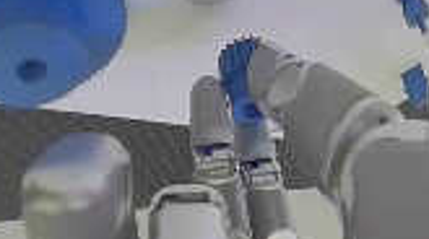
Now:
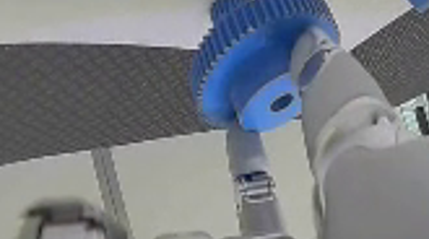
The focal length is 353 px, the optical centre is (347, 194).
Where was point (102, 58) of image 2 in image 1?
[152, 132]
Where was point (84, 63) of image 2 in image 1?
[136, 135]
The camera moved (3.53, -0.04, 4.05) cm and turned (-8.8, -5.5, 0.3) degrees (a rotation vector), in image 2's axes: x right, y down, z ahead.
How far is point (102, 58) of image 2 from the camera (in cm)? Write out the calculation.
In image 1: (152, 132)
Lens distortion: too large to triangulate
Depth by eye ≈ 16.8 cm
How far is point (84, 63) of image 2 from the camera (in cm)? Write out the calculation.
In image 1: (136, 135)
Lens distortion: too large to triangulate
Depth by eye ≈ 16.2 cm
